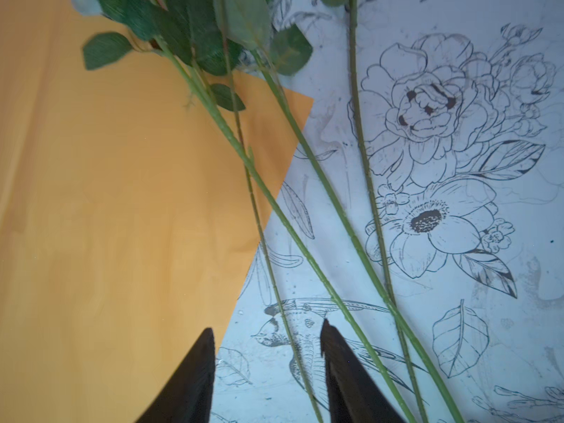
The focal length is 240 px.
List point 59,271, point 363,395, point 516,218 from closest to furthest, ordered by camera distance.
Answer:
point 363,395
point 516,218
point 59,271

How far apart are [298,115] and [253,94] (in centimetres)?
4.2

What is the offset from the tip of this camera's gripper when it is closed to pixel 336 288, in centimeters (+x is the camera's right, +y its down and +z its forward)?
(5.2, 1.3, 11.3)

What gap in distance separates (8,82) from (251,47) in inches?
10.35

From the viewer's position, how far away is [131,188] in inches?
8.74

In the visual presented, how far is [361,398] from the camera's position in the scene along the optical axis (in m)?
0.064

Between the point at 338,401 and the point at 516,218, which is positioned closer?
the point at 338,401

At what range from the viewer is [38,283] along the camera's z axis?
0.790ft

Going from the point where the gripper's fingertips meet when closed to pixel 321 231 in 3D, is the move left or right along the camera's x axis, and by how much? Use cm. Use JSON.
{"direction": "right", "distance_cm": 4.0}

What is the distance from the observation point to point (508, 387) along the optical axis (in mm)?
198

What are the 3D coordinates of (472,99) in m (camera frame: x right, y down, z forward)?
(0.142, -0.079, 0.186)

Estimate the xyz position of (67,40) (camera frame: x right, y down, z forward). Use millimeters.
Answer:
(-211, -157, 217)

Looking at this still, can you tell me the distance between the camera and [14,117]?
231 millimetres

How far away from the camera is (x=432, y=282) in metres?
0.199

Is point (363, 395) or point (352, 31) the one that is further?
point (352, 31)

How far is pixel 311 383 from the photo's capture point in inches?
8.52

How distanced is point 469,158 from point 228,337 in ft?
0.803

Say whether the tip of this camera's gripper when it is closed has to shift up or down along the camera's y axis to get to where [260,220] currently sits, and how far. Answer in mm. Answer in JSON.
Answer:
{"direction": "up", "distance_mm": 41}

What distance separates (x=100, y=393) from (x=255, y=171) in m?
0.274

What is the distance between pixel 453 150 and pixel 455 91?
42 mm

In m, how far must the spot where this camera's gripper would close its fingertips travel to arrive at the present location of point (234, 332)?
0.143

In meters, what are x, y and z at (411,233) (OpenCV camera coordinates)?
(0.103, 0.016, 0.198)

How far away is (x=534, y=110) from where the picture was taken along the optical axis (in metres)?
0.182

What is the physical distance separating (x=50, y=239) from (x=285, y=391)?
276mm

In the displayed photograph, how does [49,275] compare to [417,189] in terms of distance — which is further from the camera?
[49,275]

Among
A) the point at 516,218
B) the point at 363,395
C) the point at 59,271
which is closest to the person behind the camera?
the point at 363,395

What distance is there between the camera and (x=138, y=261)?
8.92 inches
